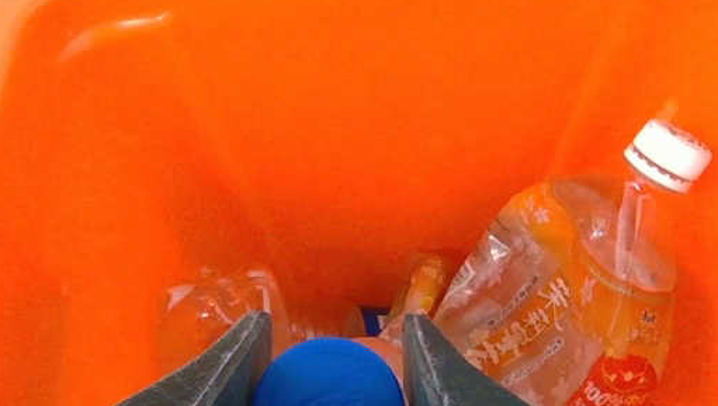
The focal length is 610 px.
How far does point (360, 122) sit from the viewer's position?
0.941 ft

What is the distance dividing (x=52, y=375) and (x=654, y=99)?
26.6 cm

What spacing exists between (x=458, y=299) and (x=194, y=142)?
170mm

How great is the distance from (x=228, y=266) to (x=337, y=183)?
7.7 cm

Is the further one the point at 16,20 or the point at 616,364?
the point at 616,364

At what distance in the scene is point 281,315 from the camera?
28.5 cm

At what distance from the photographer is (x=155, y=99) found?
9.98 inches

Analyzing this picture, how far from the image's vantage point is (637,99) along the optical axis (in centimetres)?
28.1

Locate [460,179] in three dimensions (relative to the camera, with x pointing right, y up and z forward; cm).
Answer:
(5.5, 1.2, 33.0)

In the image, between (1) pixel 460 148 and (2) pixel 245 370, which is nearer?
(2) pixel 245 370

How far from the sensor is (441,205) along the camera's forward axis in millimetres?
347

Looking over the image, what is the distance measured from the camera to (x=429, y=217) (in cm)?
35.4

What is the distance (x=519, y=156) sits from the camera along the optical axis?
0.321 metres

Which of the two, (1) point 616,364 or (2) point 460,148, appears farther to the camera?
(2) point 460,148

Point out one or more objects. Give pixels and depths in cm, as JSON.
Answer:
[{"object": "white cap", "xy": [668, 156], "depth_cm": 25.5}, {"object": "open orange bin", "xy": [82, 127], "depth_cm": 22.9}]

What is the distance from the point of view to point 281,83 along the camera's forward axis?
0.860ft

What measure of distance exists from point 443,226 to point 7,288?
0.796 ft

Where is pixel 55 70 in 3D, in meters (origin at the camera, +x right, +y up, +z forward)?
(-0.107, 0.046, 0.219)
